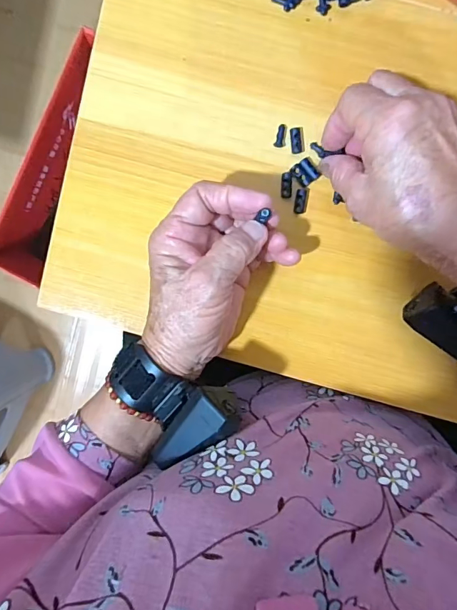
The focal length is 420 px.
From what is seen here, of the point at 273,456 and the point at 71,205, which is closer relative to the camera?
the point at 273,456

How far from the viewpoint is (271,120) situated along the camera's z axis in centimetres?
32.5

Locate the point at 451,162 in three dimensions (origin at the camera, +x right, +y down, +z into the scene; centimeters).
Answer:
(12.6, -8.0, 23.6)

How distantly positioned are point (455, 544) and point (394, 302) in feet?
0.561

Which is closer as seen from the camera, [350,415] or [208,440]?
[208,440]

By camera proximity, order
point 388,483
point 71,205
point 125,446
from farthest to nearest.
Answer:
point 71,205 → point 125,446 → point 388,483

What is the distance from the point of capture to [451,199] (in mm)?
232

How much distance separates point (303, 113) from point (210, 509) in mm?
285

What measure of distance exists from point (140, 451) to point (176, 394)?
59 mm

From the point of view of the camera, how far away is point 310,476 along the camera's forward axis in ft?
0.842

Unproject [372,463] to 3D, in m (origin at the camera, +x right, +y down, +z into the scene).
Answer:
(0.094, 0.103, 0.273)

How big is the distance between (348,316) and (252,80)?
0.654 ft

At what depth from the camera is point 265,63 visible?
0.320 metres

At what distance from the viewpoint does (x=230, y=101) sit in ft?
1.068

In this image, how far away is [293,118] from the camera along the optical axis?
32.4 cm

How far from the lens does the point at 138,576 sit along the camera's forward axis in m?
0.200

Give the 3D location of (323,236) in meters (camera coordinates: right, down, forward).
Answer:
(0.076, -0.054, 0.334)

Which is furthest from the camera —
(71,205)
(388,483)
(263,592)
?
(71,205)

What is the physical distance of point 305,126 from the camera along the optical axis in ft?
1.062

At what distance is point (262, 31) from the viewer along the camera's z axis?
318mm

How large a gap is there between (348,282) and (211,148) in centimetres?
15.2

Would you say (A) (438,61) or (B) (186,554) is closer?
(B) (186,554)

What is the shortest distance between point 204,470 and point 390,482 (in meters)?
0.116
